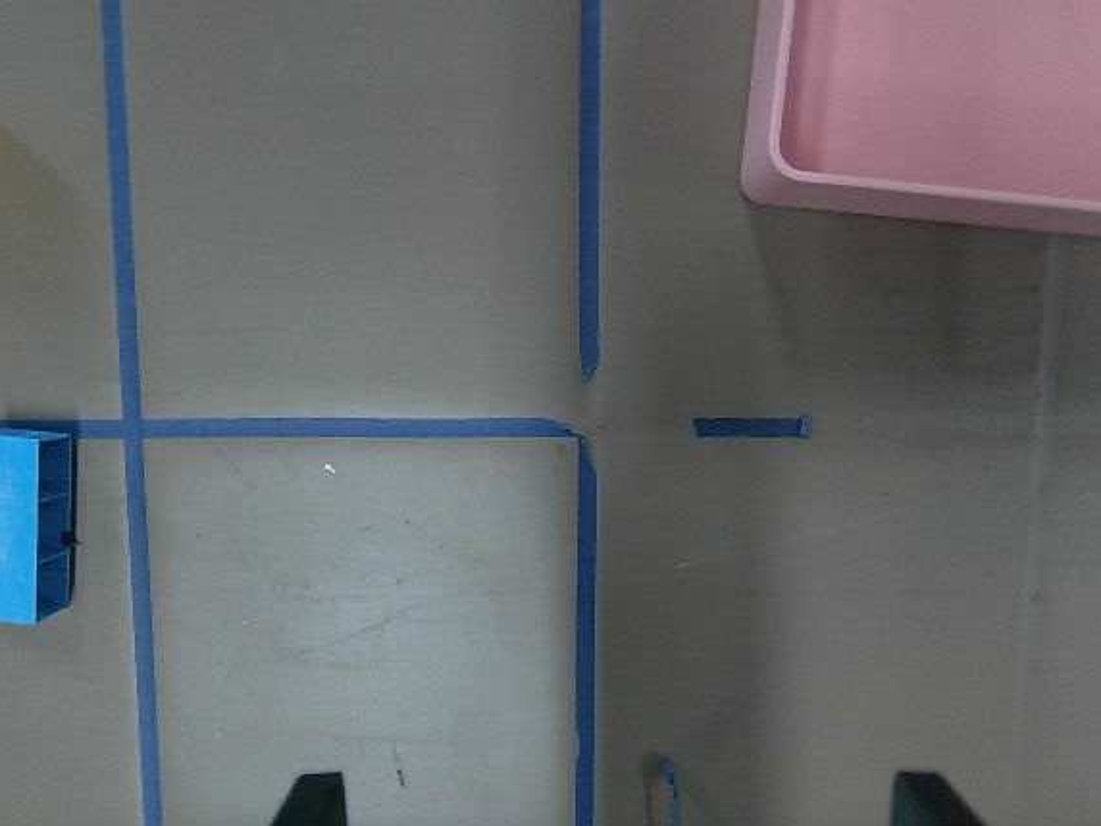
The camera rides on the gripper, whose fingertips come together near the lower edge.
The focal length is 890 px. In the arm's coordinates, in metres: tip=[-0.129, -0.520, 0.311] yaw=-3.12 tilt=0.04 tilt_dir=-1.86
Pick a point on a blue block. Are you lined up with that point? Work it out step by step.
Blue block: at (6, 526)
Spot straight below the gripper: (576, 528)
Offset right in the image ≈ -0.286 m
Offset up in the image ≈ 0.011 m
Image right, in the arm's axes = (cos(yaw), sin(yaw)) = (cos(-3.12), sin(-3.12)) = (-1.000, -0.022)
Image up, in the arm's axes = (-sin(yaw), cos(yaw)) = (0.022, -1.000)
Move = offset right × image right + offset up × image up = -0.286 × (-1.000, -0.022) + 0.011 × (0.022, -1.000) = (0.286, -0.005) m
Goal = tip + move = (-0.129, -0.520) + (0.286, -0.005) = (0.157, -0.525) m
Length of the move = √(0.286² + (-0.005)²) = 0.286 m
Lined up (within 0.02 m)? 0.286 ≥ 0.02, so no
